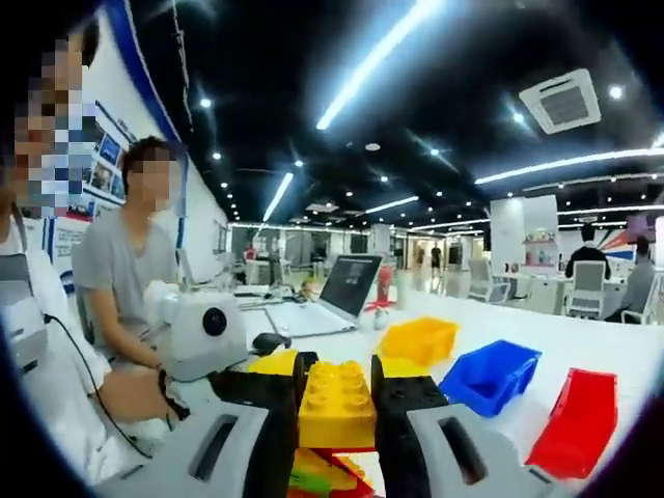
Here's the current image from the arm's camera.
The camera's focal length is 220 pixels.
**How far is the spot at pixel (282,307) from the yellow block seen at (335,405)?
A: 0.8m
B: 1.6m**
A

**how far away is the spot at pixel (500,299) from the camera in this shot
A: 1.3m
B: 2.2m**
B

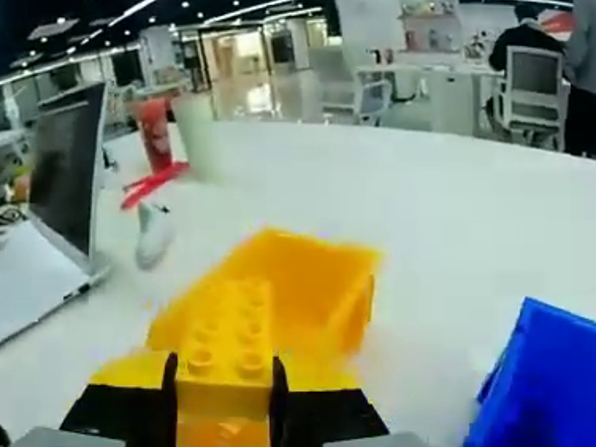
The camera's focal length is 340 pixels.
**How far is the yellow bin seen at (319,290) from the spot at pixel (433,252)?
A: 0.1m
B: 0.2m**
B

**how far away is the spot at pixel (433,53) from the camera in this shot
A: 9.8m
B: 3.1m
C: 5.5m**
B

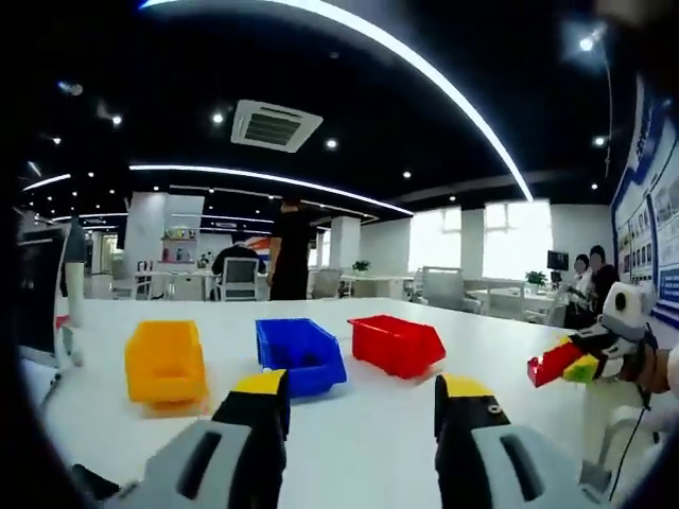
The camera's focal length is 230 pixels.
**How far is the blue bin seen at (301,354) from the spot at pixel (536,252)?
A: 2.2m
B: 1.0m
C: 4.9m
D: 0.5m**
C

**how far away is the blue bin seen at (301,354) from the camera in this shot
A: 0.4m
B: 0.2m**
A

